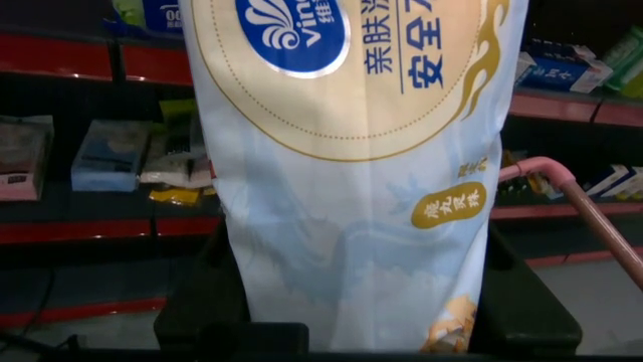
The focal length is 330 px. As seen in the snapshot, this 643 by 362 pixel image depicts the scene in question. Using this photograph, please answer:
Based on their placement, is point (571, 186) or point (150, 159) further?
point (150, 159)

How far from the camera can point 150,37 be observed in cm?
39.6

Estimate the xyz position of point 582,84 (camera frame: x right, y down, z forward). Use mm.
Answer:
(533, -203, 680)

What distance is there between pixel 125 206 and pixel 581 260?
6.372ft

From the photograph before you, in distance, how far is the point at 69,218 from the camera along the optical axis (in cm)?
67.0

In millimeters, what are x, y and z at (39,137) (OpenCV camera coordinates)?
(-584, -99, 701)

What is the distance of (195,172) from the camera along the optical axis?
74.9 cm

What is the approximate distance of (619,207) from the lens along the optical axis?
4.078 ft

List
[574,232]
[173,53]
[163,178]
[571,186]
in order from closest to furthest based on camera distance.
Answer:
1. [173,53]
2. [571,186]
3. [163,178]
4. [574,232]

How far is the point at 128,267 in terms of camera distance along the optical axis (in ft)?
3.361

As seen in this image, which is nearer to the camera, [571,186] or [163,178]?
[571,186]

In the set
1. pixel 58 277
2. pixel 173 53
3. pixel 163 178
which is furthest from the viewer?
pixel 58 277

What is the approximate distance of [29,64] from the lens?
37.8 cm

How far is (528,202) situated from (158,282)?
119.4cm

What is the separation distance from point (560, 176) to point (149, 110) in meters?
0.870

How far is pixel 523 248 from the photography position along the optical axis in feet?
4.744

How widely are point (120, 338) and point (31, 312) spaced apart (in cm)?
23.1

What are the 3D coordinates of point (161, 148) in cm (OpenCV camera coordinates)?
(-35.9, -8.1, 75.8)

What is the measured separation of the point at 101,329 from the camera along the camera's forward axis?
0.989 meters

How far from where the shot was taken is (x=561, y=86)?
0.661 metres

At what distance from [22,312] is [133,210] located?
1.732ft

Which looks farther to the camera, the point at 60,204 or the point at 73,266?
the point at 73,266

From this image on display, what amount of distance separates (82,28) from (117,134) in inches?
15.82
